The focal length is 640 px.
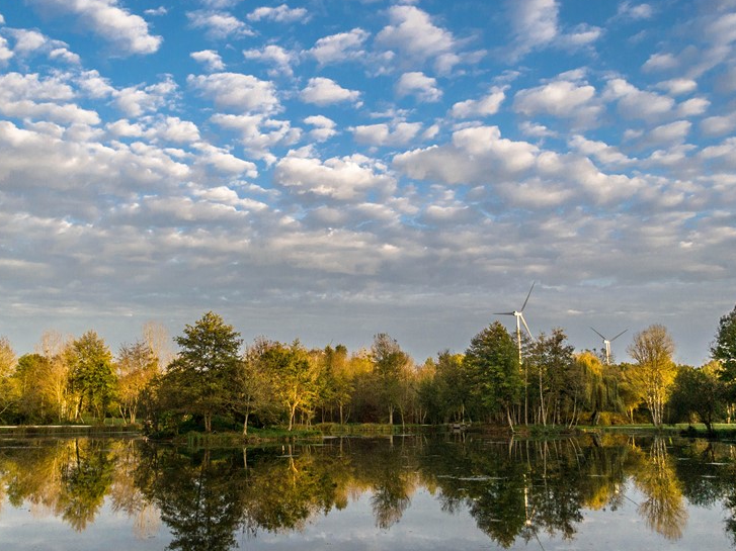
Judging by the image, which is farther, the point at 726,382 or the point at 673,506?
the point at 726,382

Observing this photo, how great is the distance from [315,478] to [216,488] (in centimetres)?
567

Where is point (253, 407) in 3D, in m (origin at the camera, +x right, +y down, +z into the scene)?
(-11.65, 13.41, 64.64)

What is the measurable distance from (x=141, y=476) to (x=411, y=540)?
64.4 feet

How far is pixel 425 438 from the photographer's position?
6904cm

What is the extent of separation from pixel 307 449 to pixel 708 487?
102 feet

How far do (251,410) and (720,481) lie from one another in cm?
4469

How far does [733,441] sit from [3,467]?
188ft

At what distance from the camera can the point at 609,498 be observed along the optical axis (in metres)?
24.9

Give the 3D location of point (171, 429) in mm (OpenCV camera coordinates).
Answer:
(-20362, 15908, 65520)

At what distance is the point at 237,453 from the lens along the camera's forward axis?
4815 cm

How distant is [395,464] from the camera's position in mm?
38154

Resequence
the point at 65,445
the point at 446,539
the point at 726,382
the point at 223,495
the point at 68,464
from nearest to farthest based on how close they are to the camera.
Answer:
the point at 446,539
the point at 223,495
the point at 68,464
the point at 65,445
the point at 726,382

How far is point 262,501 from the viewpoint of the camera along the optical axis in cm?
2423

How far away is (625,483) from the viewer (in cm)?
2923

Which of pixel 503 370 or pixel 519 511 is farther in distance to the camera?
pixel 503 370

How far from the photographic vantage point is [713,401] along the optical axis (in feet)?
221

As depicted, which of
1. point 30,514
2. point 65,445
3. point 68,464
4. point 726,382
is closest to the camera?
point 30,514

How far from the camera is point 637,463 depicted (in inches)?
1515

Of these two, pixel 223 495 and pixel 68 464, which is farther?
pixel 68 464

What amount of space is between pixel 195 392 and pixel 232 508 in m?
40.5

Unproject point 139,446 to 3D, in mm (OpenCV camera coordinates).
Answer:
(-20416, 15236, 56264)

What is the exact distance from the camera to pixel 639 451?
48116 mm
